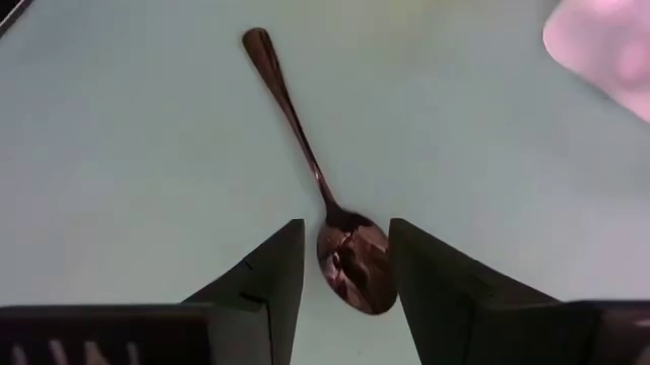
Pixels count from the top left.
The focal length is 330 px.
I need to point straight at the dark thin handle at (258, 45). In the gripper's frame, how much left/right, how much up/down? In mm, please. left: 49 millimetres, up: 63 millimetres
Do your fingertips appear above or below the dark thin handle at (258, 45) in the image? below
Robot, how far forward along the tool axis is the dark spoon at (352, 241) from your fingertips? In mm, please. roughly 63 millimetres
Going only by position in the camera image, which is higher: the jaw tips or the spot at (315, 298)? the jaw tips
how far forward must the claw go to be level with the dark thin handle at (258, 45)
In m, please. roughly 0.117 metres
